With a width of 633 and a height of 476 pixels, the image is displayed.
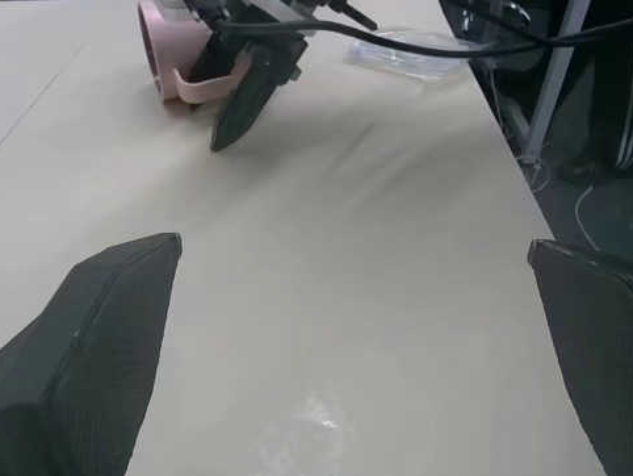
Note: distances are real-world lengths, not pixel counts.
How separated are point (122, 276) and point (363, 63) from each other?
0.483m

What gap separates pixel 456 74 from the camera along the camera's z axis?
0.498 metres

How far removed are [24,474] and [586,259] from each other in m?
0.085

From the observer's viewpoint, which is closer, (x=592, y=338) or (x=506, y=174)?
(x=592, y=338)

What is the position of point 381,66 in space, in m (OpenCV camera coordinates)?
(0.065, -0.172, 0.514)

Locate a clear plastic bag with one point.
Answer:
[411, 65]

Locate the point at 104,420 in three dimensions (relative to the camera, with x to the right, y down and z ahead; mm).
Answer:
(-28, 24, 69)

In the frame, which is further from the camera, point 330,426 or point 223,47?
point 223,47

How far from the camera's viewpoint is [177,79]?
1.344 feet

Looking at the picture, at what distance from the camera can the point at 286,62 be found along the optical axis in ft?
1.230

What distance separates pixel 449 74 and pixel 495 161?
0.486ft

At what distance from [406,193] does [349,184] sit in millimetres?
40

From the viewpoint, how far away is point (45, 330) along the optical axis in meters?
0.064

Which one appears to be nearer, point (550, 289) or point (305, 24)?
point (550, 289)

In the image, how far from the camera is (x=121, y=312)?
0.073 metres

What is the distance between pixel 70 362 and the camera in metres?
0.061

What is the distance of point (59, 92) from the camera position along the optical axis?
1.631ft

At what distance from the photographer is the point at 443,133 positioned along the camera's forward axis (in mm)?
418

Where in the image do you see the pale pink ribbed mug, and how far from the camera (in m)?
[168, 46], 0.406 m
